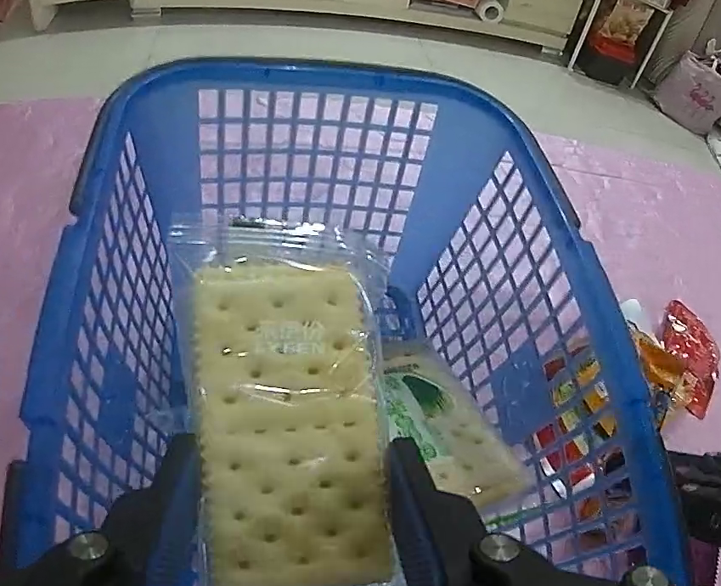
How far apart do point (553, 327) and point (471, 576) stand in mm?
139

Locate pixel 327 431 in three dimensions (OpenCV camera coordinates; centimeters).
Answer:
(-0.7, 3.0, 11.1)

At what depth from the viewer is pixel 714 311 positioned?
378 millimetres

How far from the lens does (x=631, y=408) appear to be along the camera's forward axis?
0.473ft

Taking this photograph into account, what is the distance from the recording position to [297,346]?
117mm

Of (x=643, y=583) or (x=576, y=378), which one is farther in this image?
(x=576, y=378)

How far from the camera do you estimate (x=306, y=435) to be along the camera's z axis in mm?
110

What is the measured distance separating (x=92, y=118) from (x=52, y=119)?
0.118ft

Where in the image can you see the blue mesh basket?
[317, 81]

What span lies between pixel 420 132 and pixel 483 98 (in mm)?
35

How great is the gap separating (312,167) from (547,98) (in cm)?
141.4

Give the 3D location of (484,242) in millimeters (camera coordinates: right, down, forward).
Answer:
(58, -24, 239)

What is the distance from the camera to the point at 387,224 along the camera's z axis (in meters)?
0.283

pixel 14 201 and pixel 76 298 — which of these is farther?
pixel 14 201

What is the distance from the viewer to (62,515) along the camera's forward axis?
107 millimetres

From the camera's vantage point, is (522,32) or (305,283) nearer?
(305,283)

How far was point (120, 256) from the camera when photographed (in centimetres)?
18.0

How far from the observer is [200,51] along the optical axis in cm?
122.3
